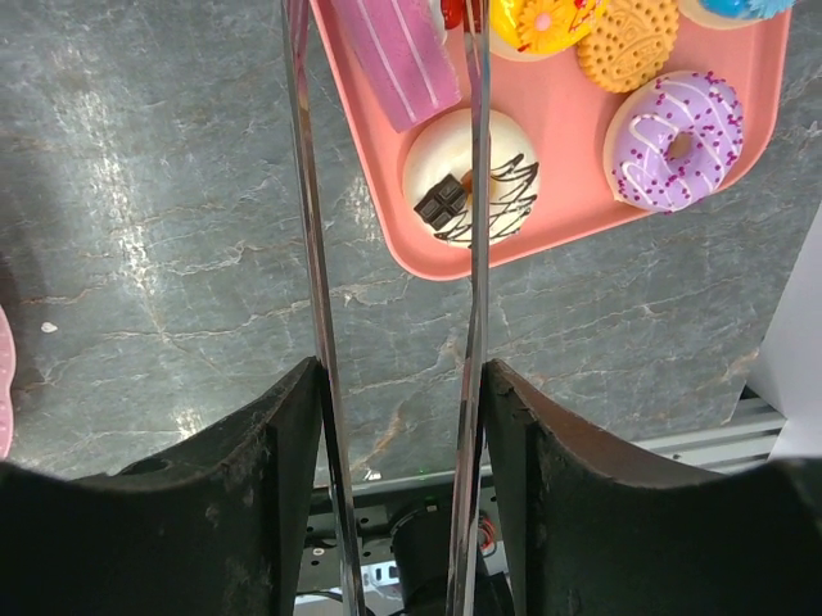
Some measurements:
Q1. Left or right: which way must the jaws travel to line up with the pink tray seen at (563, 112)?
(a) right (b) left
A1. (a) right

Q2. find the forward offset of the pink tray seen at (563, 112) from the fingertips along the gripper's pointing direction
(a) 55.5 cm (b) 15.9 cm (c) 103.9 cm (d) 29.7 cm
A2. (b) 15.9 cm

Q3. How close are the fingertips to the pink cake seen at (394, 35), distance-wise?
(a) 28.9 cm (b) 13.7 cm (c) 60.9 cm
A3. (b) 13.7 cm

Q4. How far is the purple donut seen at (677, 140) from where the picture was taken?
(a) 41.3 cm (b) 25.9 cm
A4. (b) 25.9 cm

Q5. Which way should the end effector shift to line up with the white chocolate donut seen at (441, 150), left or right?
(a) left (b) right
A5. (b) right

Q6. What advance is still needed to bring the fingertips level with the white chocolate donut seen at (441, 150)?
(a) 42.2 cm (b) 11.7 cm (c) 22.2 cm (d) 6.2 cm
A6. (b) 11.7 cm

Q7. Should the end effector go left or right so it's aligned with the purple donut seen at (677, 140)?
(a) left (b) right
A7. (b) right

